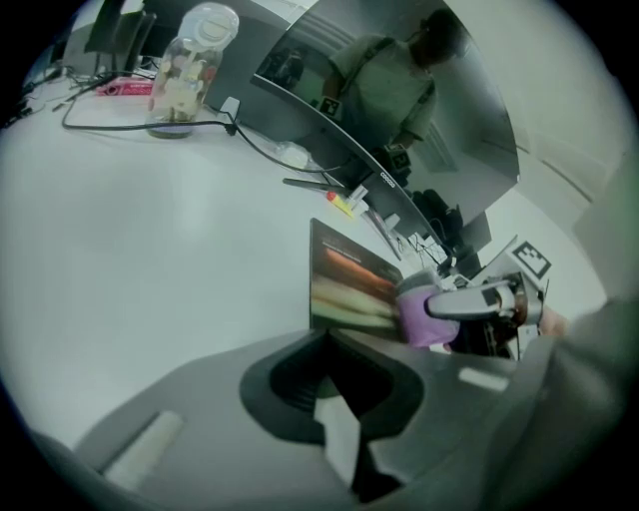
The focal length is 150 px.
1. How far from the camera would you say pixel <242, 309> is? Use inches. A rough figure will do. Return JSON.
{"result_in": 4}
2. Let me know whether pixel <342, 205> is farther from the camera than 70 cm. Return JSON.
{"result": false}
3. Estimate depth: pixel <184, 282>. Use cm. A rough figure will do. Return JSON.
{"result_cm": 7}
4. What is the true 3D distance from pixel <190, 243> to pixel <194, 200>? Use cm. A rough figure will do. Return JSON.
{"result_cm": 5}
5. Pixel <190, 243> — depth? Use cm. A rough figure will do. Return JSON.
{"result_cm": 9}
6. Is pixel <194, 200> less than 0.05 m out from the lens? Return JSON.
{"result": false}
